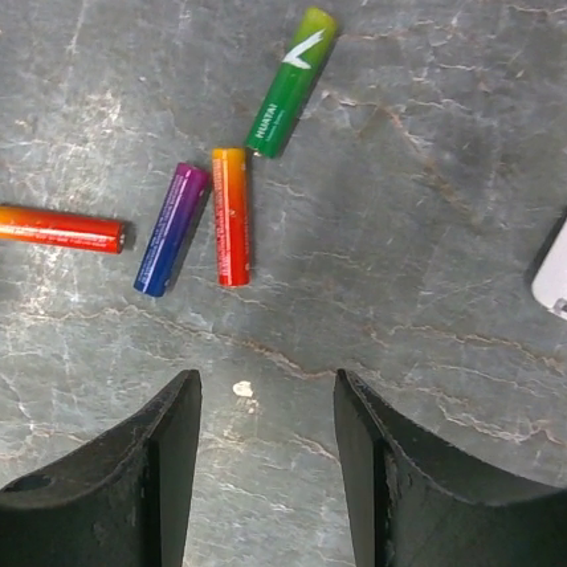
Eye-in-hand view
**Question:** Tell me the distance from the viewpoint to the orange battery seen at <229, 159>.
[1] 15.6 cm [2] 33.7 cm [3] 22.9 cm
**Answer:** [1]

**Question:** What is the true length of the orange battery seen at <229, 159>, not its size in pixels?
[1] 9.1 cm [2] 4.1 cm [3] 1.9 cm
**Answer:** [2]

